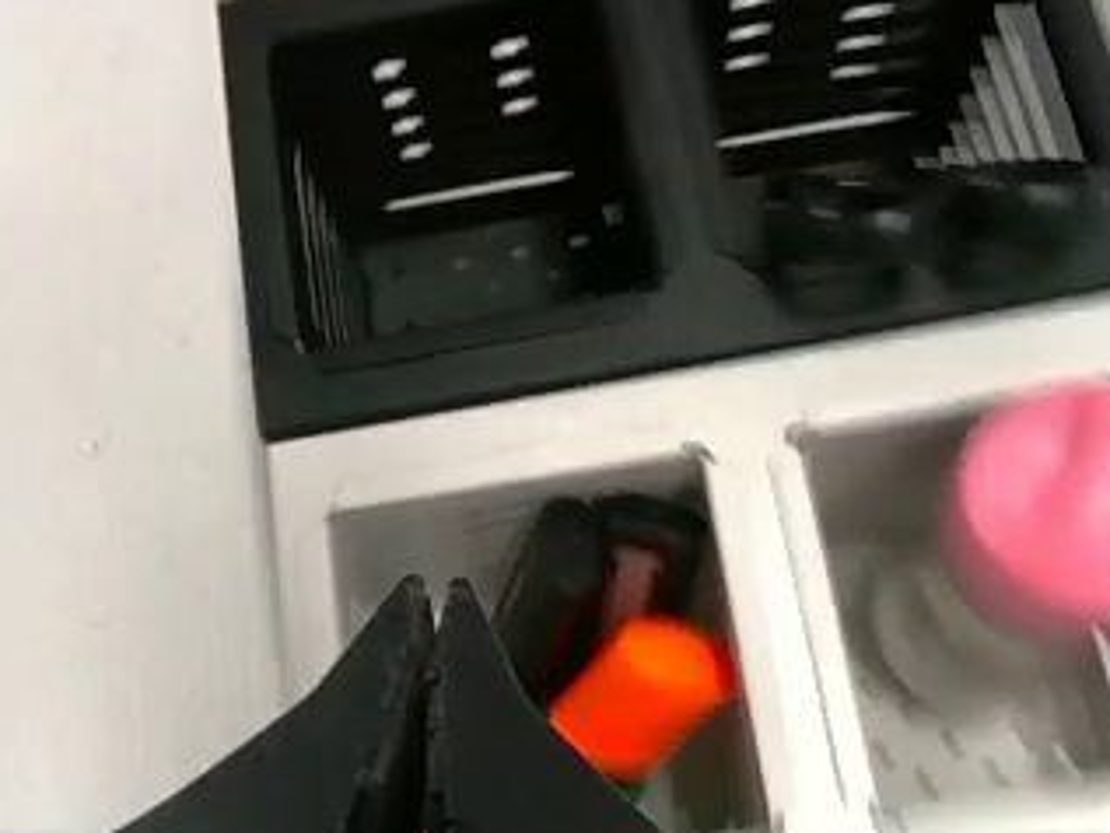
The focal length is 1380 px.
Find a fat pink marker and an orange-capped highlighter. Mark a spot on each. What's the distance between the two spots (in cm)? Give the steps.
Fat pink marker: pixel (1069, 491), depth ~ 23.1 cm
Orange-capped highlighter: pixel (639, 677), depth ~ 26.8 cm
Offset across the image ~ 7.8 cm
Depth offset = 26.8 - 23.1 = 3.7 cm
Straight-line distance = sqrt(offset across the image**2 + depth offset**2) = sqrt(7.8**2 + 3.7**2) = 8.6 cm
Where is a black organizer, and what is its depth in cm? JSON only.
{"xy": [653, 124], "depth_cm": 28.8}
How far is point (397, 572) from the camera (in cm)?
30.4
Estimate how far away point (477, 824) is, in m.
0.083
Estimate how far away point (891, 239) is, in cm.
25.1
